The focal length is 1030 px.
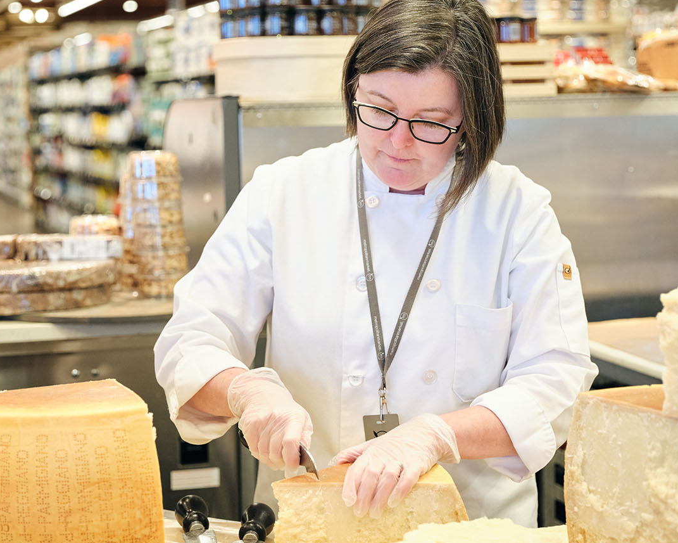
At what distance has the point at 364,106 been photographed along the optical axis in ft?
5.75

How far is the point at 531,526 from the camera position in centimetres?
210

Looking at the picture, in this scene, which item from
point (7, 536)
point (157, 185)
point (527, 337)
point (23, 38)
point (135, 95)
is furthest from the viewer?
point (23, 38)

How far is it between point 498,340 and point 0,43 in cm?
2273

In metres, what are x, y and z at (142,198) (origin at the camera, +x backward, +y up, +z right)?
(-3.21, 0.23, -0.61)

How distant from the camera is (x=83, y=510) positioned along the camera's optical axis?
132 centimetres

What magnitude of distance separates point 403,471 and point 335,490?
10 centimetres

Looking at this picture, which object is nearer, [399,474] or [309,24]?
[399,474]

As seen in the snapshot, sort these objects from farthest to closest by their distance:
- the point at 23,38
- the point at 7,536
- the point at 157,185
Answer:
the point at 23,38 > the point at 157,185 > the point at 7,536

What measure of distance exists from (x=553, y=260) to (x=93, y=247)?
70.9 inches

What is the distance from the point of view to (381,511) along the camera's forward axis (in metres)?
1.42

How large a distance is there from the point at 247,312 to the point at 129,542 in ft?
2.40

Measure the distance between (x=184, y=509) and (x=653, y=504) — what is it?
795 mm

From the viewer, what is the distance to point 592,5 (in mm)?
6730

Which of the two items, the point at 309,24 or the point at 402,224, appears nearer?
the point at 402,224

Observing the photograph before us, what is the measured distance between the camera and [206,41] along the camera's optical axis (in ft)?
23.5

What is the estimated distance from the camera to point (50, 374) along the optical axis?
10.1 feet

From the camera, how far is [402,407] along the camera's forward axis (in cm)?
195

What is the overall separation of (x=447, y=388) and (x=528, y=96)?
1.76 metres

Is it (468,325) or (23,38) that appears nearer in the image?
(468,325)

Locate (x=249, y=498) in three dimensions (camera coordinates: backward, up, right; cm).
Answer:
(-318, -69, -27)

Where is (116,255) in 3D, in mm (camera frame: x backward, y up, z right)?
(-3290, 53, -712)

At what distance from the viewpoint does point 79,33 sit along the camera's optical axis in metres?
14.5
